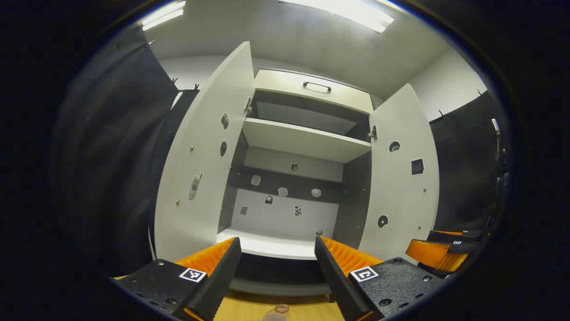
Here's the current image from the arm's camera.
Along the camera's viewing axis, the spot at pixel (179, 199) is 0.182 m out.
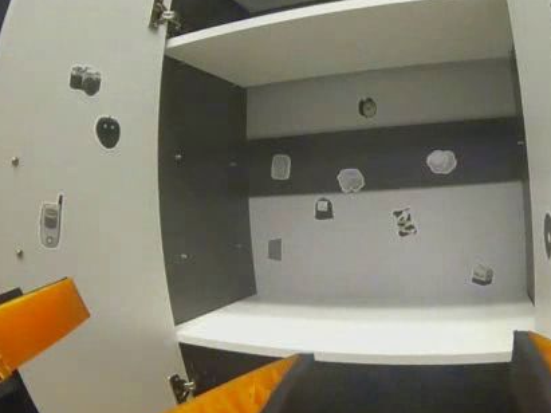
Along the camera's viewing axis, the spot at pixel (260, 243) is 0.812 m out.
